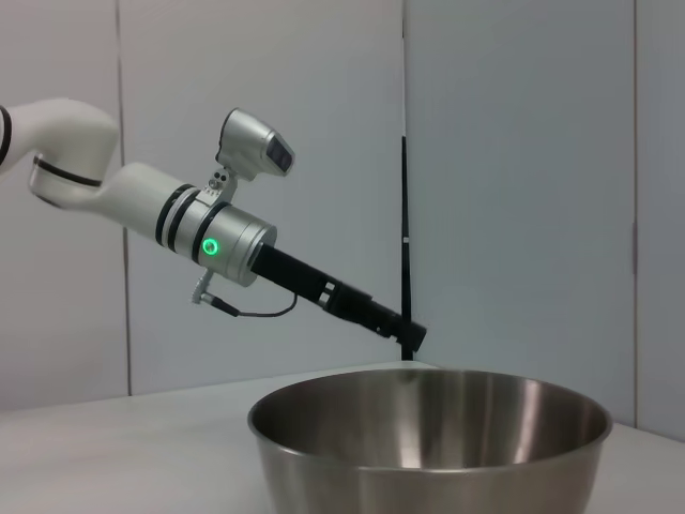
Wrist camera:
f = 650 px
### What's the distance to the bowl at (428,438) from the camera position?
It's 505 millimeters away.

### What's the distance between the bowl at (428,438) and point (146,149)?
Somewhere around 527 millimeters.

### Point (146,149): more than 1000 millimeters from the lens or not? Yes or no?
No

### Range to point (490,139)?
Close to 830 millimeters.

### Compute the depth of point (252,301) in camera coordinates.
Around 896 millimeters.

### Q: distance between point (16,214) and point (6,69)?
~166 millimeters

### Give me the direct distance from point (111,344) to point (252,301).
Around 188 millimeters.

